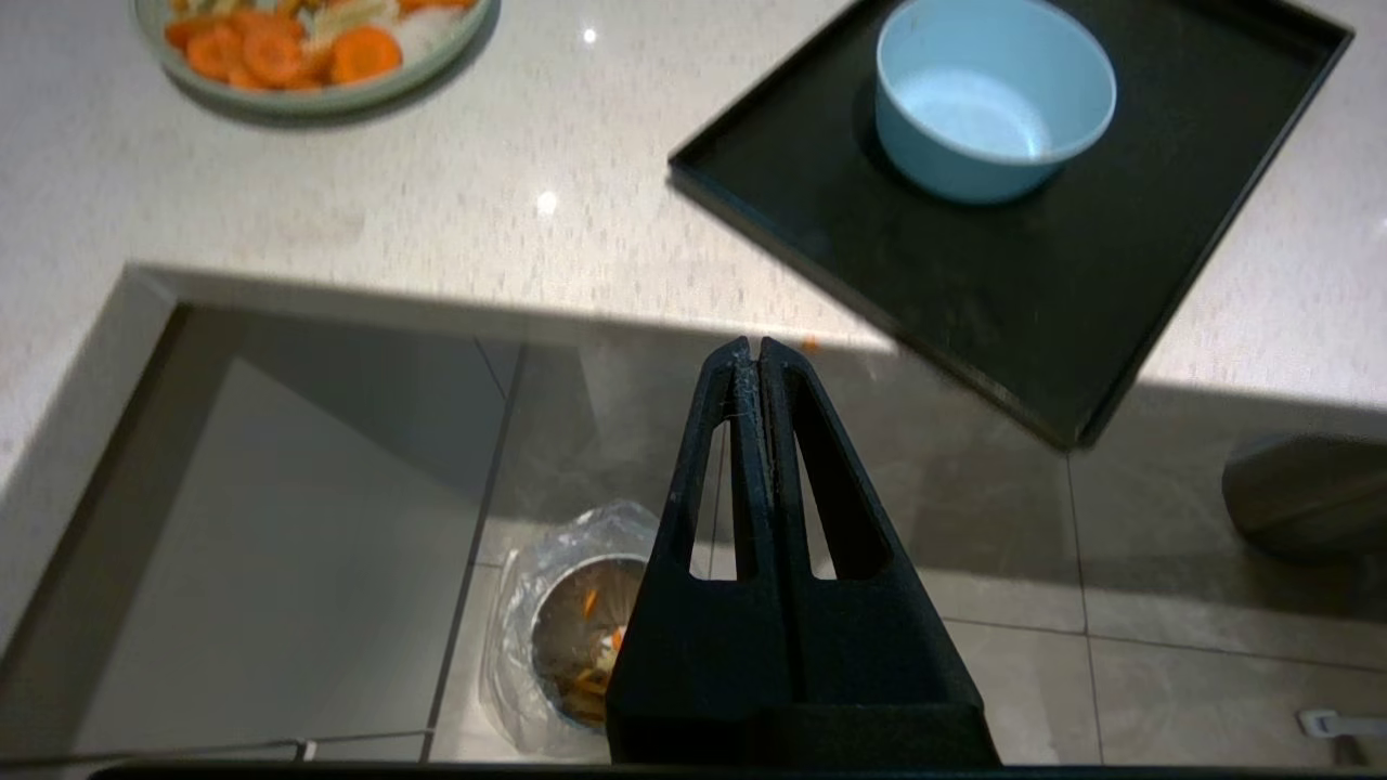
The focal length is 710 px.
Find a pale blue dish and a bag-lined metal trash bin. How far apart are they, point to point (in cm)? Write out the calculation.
Pale blue dish: at (995, 98), depth ≈ 39.5 cm
Bag-lined metal trash bin: at (543, 606), depth ≈ 80.2 cm
Offset in the image plane ≈ 52.7 cm
Depth offset = 80.2 - 39.5 = 40.7 cm
Total distance = √(offset in the image plane² + depth offset²) = √(52.7² + 40.7²) = 66.6 cm
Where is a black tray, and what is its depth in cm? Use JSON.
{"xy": [974, 281], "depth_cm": 35.4}
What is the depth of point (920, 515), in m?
1.159
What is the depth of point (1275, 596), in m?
1.127
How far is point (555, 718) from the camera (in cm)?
75.7
